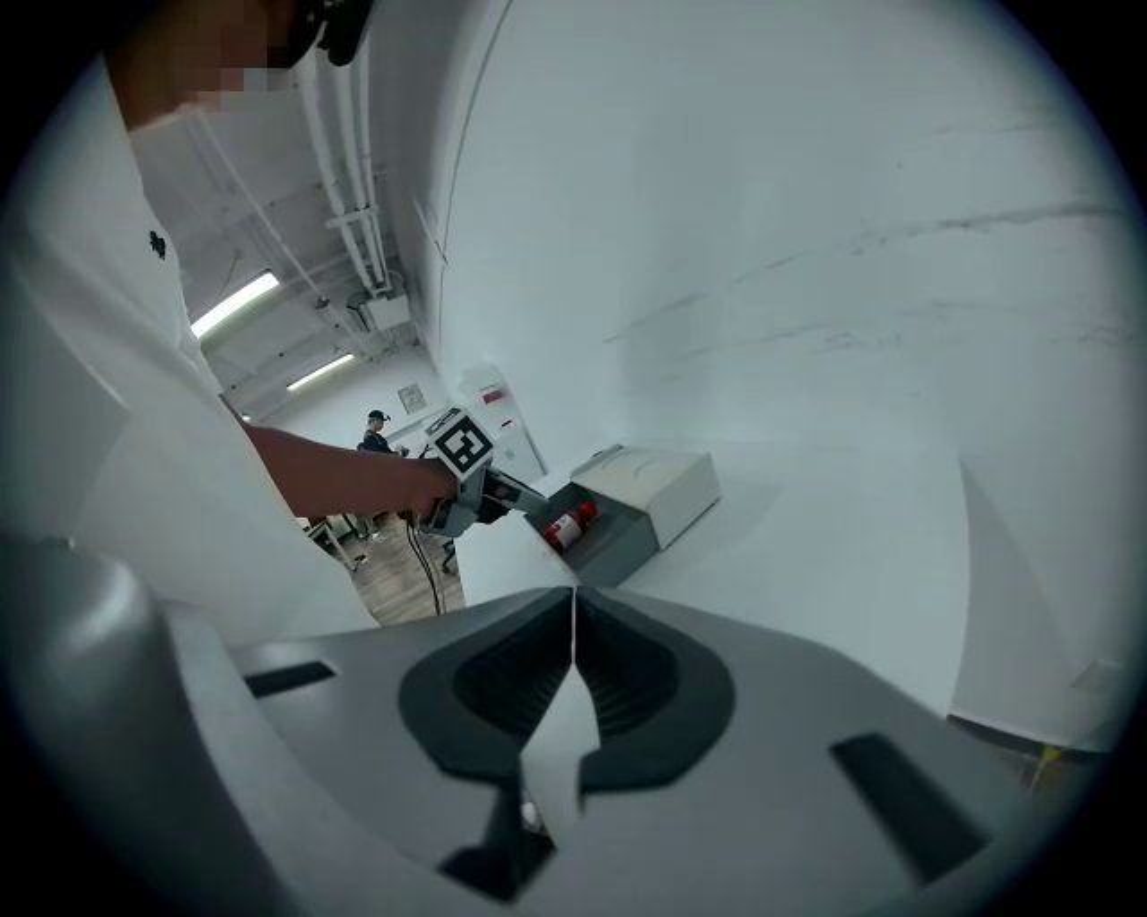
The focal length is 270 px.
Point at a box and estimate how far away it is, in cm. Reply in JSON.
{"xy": [651, 495], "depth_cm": 31.7}
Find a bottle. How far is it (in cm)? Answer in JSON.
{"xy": [570, 523], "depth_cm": 40.2}
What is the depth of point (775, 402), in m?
0.396
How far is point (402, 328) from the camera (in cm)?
372.7
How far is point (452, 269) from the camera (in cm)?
137.3
